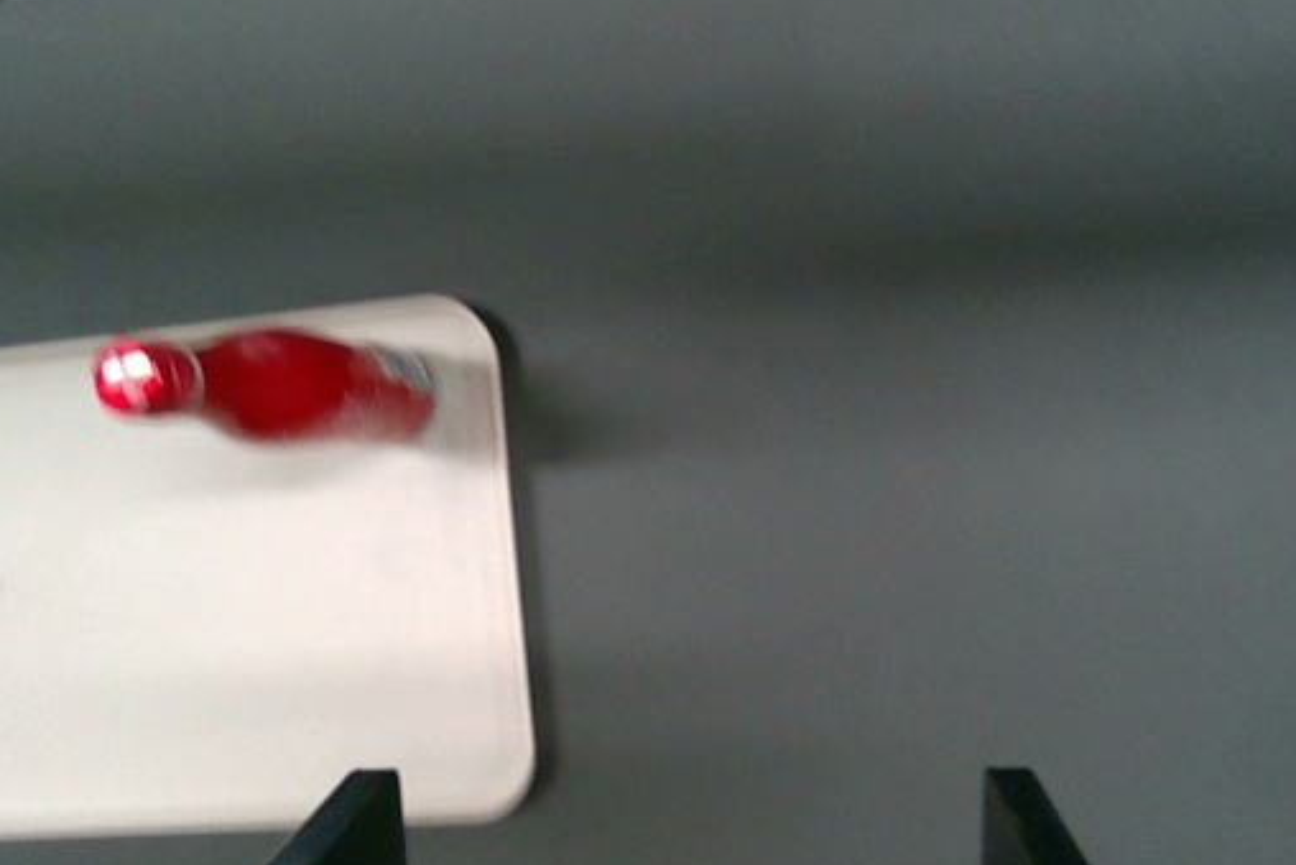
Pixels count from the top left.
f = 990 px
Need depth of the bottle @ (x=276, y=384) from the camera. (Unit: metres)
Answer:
About 0.385 m
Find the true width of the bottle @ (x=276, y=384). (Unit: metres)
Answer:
About 0.044 m
